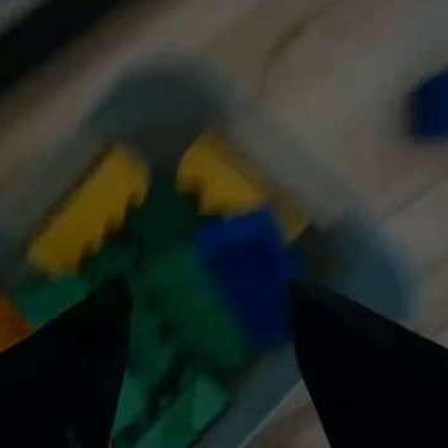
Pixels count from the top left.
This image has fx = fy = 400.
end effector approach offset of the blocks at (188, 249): 7 cm
